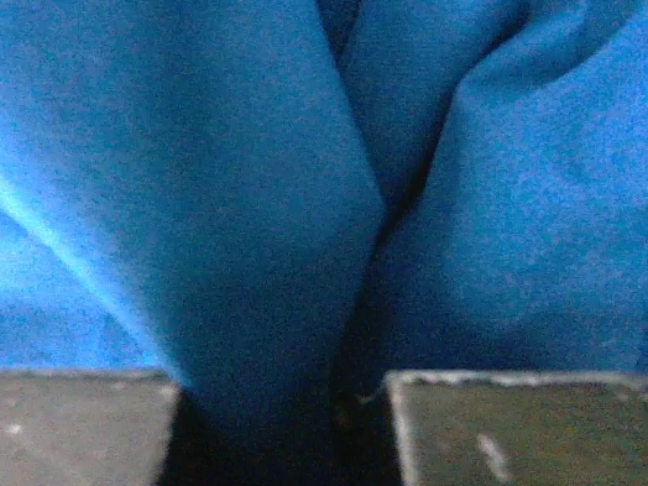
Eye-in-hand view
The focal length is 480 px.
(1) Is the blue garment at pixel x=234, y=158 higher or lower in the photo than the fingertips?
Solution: The blue garment at pixel x=234, y=158 is higher in the photo.
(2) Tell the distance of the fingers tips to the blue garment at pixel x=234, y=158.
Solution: Around 78 mm to the blue garment at pixel x=234, y=158.
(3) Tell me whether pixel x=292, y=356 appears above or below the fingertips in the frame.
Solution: In the frame, pixel x=292, y=356 is below the fingertips.
